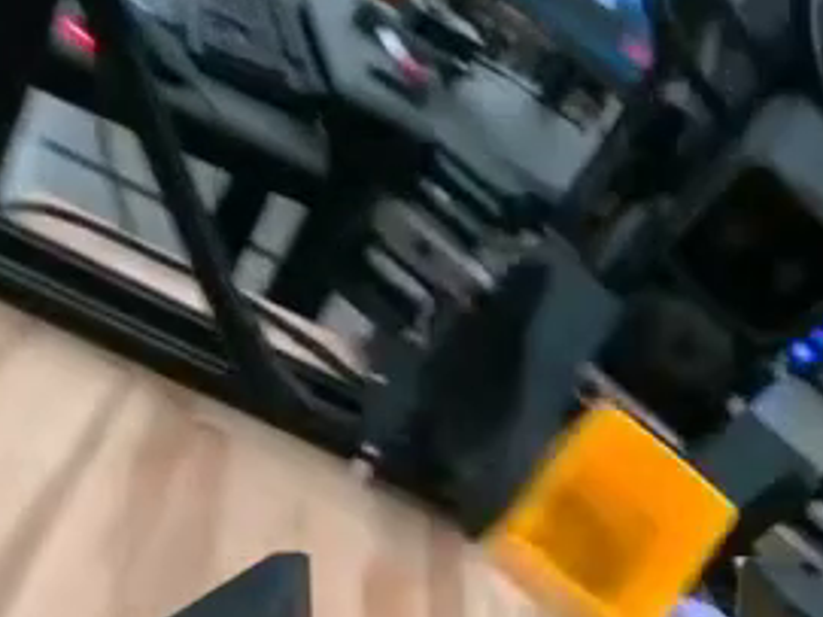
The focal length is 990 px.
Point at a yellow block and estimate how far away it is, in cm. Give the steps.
Location: (611, 527)
Edge pixels: (539, 474), (693, 582)
Size in the image = √((693 − 539)² + (582 − 474)²) = 188 px
True size ≈ 3.4 cm
Depth = focal length × true size / size in the image = 990 × 3.4 / 188 = 17.9 cm
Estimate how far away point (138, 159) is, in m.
0.609
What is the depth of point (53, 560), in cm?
49.5
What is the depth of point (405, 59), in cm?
116.9
